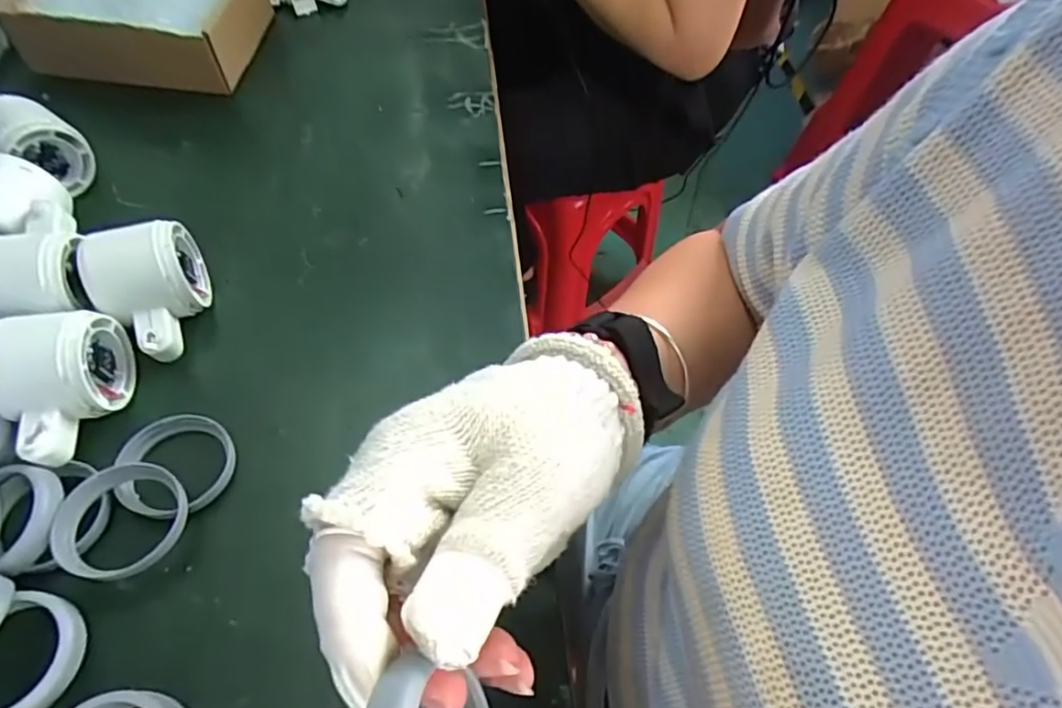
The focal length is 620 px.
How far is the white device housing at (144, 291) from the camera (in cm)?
37.8
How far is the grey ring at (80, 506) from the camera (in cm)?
31.7
